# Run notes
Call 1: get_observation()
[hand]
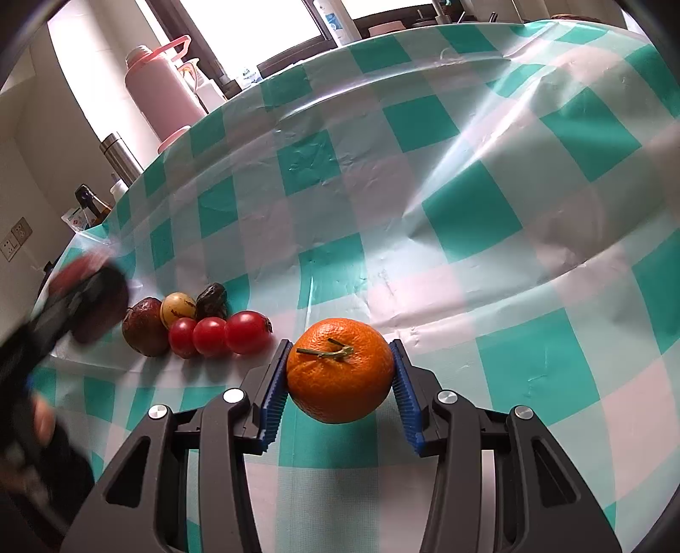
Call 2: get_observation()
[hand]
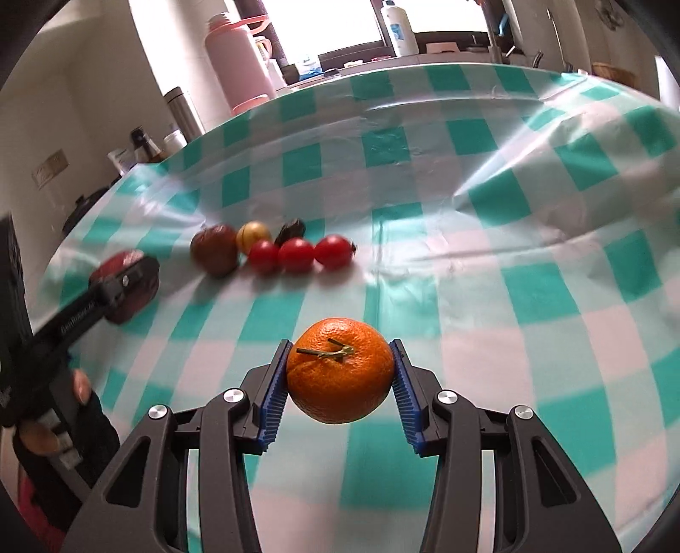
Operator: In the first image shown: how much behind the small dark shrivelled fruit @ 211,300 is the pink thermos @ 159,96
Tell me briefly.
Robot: Just about 14.9cm.
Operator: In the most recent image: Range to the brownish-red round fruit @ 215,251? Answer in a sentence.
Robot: The camera is 27.5cm from the brownish-red round fruit @ 215,251.
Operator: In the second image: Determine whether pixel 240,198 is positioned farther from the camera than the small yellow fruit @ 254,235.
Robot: Yes
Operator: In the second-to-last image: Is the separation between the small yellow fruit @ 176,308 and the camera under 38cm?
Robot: Yes
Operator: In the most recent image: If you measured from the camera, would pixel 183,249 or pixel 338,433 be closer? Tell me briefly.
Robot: Pixel 338,433, I think.
